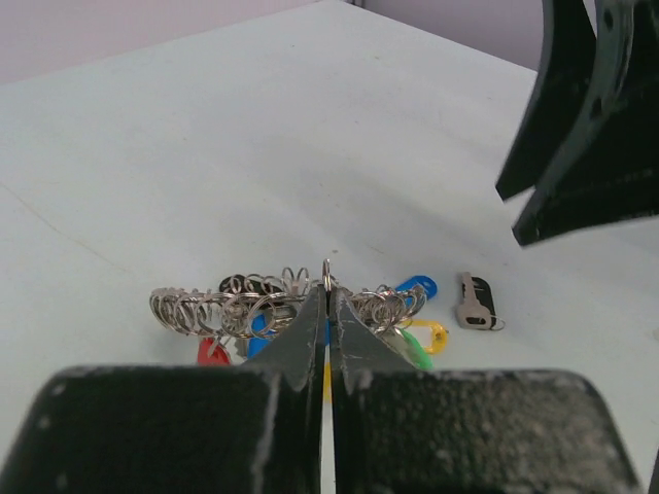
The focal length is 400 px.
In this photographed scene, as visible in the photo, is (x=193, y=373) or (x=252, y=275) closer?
(x=193, y=373)

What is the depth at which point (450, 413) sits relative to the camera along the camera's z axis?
32mm

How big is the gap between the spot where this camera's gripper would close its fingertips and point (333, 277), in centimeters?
16.7

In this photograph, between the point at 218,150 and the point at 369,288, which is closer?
the point at 369,288

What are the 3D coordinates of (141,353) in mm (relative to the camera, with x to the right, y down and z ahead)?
(-123, 66, 257)

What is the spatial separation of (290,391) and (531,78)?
0.722 meters

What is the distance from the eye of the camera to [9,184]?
0.352 metres

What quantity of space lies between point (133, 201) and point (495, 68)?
1.892ft

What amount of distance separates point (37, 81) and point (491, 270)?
54.9 cm

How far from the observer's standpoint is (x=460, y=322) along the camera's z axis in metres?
0.294

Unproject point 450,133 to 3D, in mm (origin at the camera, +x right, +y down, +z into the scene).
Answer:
(142, -141, 483)

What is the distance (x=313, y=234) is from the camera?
34.7 centimetres

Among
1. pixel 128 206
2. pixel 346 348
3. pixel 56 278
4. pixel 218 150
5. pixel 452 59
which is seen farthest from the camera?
pixel 452 59

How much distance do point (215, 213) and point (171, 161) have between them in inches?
3.62

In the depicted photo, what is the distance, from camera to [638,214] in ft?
0.627

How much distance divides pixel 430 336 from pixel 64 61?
1.801 feet

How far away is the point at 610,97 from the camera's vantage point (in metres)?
0.162

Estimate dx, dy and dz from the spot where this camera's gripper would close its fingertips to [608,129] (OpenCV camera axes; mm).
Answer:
(121, -70, 23)

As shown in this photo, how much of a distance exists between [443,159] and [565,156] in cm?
26.3

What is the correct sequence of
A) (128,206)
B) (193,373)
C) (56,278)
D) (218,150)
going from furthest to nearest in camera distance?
1. (218,150)
2. (128,206)
3. (56,278)
4. (193,373)

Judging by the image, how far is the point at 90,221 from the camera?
1.085 feet

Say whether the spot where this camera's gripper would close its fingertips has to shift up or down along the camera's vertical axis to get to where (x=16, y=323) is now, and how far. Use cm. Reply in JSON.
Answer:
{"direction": "down", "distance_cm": 3.1}

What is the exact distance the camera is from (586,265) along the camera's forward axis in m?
0.353

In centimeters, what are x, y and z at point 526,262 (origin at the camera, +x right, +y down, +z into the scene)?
(16.8, 1.1, 34.7)

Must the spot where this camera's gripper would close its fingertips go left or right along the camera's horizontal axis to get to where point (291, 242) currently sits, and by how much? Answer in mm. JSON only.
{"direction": "left", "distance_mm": 33}

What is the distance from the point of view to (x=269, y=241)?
336mm

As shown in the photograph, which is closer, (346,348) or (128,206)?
(346,348)
